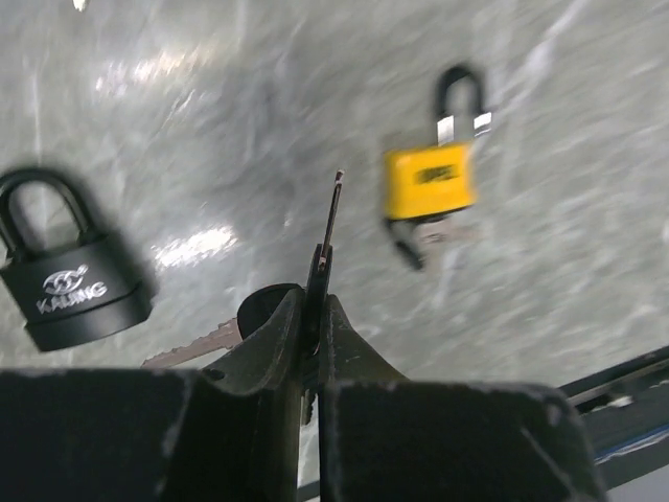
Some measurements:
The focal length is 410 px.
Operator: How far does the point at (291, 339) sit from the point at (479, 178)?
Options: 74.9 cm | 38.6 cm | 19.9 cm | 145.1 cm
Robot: 19.9 cm
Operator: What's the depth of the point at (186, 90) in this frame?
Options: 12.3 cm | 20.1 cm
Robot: 20.1 cm
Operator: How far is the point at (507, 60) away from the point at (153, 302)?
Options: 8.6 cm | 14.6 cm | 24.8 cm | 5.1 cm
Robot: 24.8 cm
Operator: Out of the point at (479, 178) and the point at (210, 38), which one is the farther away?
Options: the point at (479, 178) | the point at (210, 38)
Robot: the point at (479, 178)
